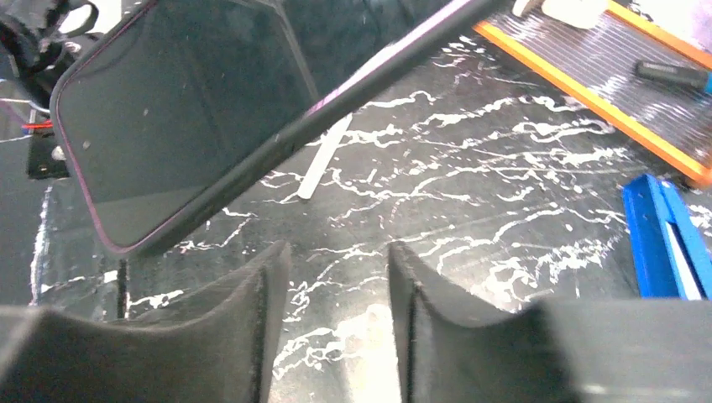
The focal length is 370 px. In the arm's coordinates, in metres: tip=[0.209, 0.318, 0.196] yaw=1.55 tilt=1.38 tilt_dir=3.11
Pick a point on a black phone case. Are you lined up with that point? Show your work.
Black phone case: pixel (421, 42)
Spot straight below the gripper: (338, 328)
Offset right in the image ≈ 0.021 m
Offset up in the image ≈ 0.024 m
Image right, in the arm's axes = (cos(yaw), sin(yaw)) = (cos(1.55), sin(1.55)) = (0.021, 1.000)
Image up, in the arm's axes = (-sin(yaw), cos(yaw)) = (-1.000, 0.021)
Move = offset right × image right + offset up × image up = 0.021 × (0.021, 1.000) + 0.024 × (-1.000, 0.021) = (-0.024, 0.022) m
New position = tip + move = (0.209, 0.318) + (-0.024, 0.022) = (0.185, 0.340) m
Distance to move = √((-0.024)² + 0.022²) = 0.033 m
Lined up (within 0.02 m)? 0.033 ≥ 0.02, so no
